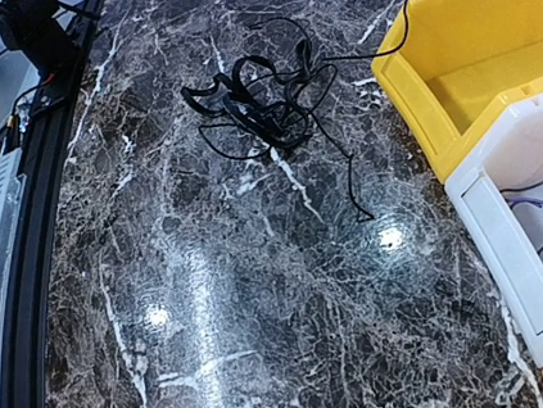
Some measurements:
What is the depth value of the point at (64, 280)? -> 0.344 m
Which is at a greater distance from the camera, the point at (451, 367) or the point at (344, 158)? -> The point at (344, 158)
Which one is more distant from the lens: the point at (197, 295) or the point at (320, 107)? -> The point at (320, 107)
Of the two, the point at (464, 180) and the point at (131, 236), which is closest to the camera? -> The point at (464, 180)
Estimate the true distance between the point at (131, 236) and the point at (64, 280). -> 0.074 m
